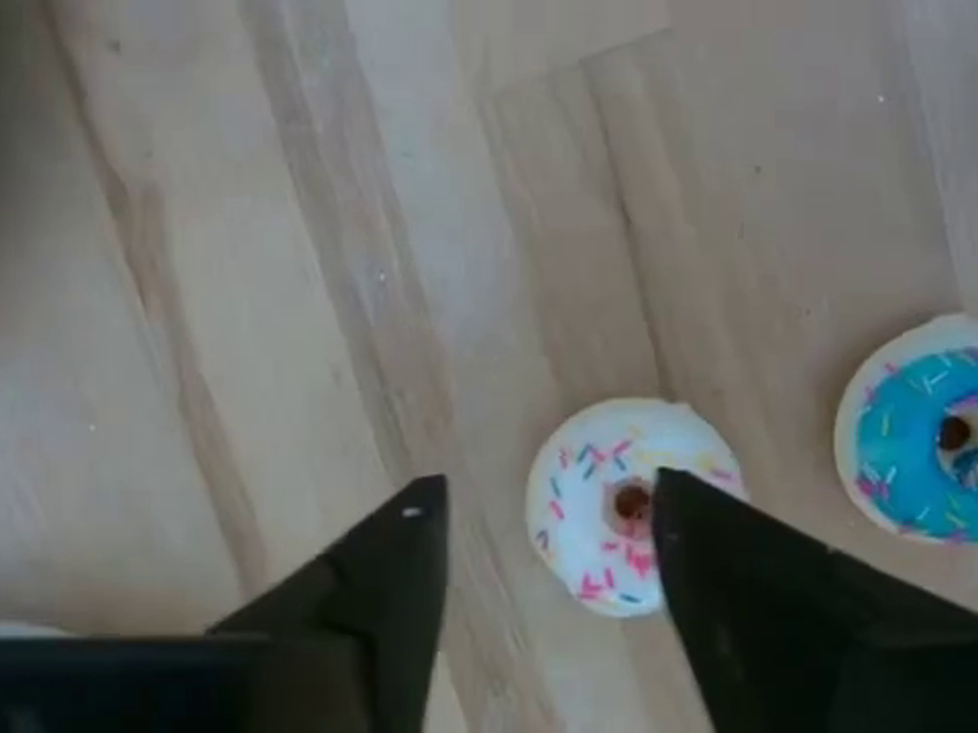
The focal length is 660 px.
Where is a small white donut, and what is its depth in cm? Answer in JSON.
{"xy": [626, 438], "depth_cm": 14.9}
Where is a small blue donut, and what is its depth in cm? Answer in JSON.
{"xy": [974, 491], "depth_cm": 13.7}
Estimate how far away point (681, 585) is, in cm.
9.2
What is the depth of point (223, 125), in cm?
16.0
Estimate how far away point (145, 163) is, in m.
0.16
